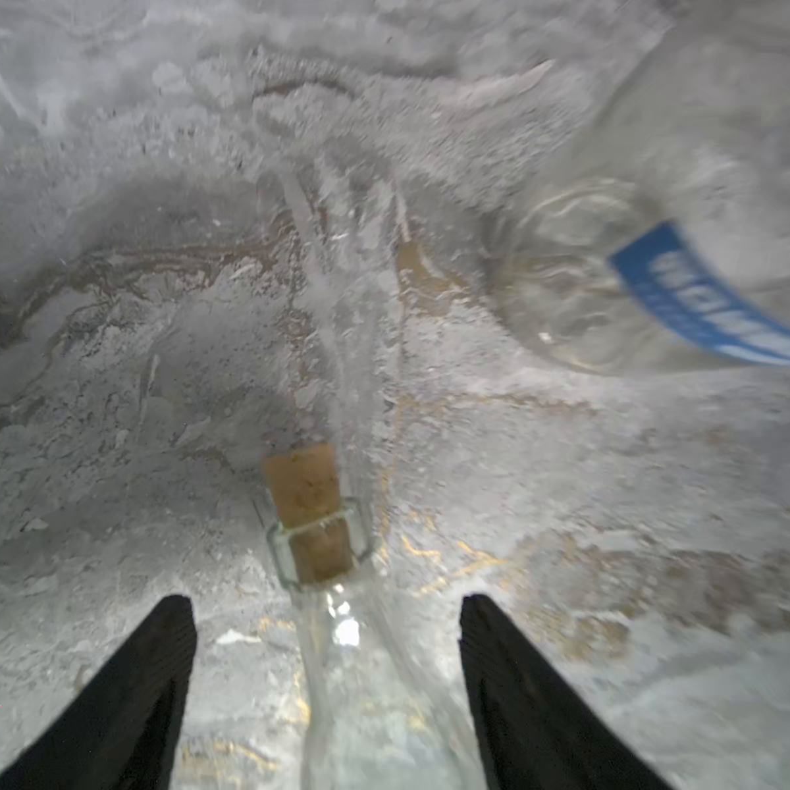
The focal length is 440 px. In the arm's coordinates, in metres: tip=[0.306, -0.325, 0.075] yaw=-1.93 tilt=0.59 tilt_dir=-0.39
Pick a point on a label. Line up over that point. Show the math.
Label: at (662, 270)
Where the gripper would land: (327, 545)
Gap right in the image ≈ 0.067 m
Gap up in the image ≈ 0.069 m
Image right, in the arm's axes = (cos(yaw), sin(yaw)) = (cos(-1.93), sin(-1.93)) = (-0.352, -0.936)
Image up, in the arm's axes = (-sin(yaw), cos(yaw)) = (0.936, -0.352)
Move = gap right × image right + gap up × image up = 0.067 × (-0.352, -0.936) + 0.069 × (0.936, -0.352) = (0.041, -0.087) m
New position = tip + move = (0.306, -0.325) + (0.041, -0.087) = (0.347, -0.412) m
Length of the move = √(0.041² + (-0.087)²) = 0.096 m
Lined up to begin with (within 0.02 m)? 0.096 ≥ 0.02, so no
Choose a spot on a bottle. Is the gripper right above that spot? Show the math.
Bottle: at (745, 223)
Where the gripper would land: (327, 545)
Gap right in the image ≈ 0.163 m
Gap up in the image ≈ 0.112 m
Image right, in the arm's axes = (cos(yaw), sin(yaw)) = (cos(-1.93), sin(-1.93)) = (-0.352, -0.936)
Image up, in the arm's axes = (-sin(yaw), cos(yaw)) = (0.936, -0.352)
Move = gap right × image right + gap up × image up = 0.163 × (-0.352, -0.936) + 0.112 × (0.936, -0.352) = (0.047, -0.192) m
New position = tip + move = (0.306, -0.325) + (0.047, -0.192) = (0.353, -0.517) m
Length of the move = √(0.047² + (-0.192)²) = 0.198 m
Lined up (within 0.02 m)? 0.198 ≥ 0.02, so no
